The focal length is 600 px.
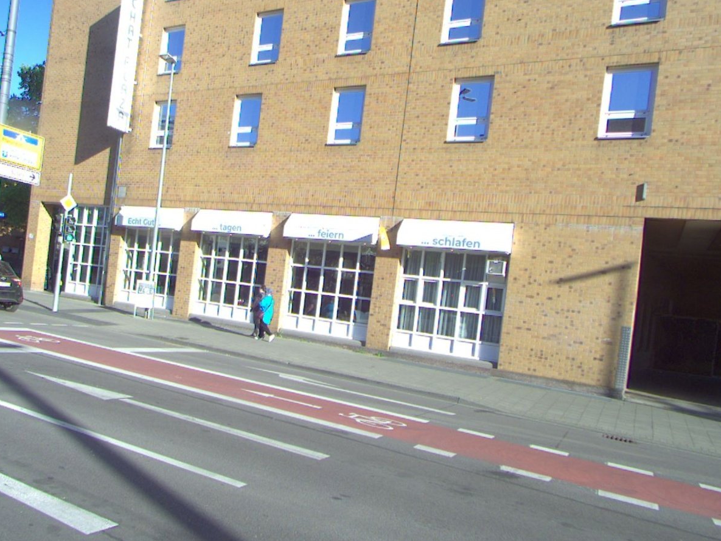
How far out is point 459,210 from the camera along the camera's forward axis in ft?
57.3

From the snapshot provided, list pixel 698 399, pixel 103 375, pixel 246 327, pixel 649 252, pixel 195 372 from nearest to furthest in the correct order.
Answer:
pixel 103 375, pixel 195 372, pixel 698 399, pixel 246 327, pixel 649 252

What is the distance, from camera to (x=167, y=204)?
71.7 feet

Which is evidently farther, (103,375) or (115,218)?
(115,218)

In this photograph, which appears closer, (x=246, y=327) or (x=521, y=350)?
(x=521, y=350)

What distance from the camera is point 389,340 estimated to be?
58.8 ft

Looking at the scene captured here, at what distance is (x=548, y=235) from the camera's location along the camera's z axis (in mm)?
16461

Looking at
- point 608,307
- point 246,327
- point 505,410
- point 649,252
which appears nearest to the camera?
point 505,410

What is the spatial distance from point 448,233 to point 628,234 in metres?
4.33

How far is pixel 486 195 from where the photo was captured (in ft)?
56.4

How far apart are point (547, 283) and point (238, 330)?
386 inches

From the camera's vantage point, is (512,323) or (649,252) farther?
(649,252)

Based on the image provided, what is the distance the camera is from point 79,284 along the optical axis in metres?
24.0

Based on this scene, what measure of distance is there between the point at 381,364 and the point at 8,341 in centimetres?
895

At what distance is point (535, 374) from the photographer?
53.3ft

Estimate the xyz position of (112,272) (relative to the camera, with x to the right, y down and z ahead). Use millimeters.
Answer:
(-9829, 49, 22795)

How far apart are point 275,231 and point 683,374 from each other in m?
17.5

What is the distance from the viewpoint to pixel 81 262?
2393cm

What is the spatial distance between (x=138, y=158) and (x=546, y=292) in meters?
15.6

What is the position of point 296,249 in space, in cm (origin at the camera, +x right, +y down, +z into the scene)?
(-219, -67, 2002)

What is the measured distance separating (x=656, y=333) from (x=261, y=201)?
18.3 meters

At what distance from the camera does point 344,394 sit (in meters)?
10.9

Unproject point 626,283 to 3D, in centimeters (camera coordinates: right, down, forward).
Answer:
(642, 32, 1567)
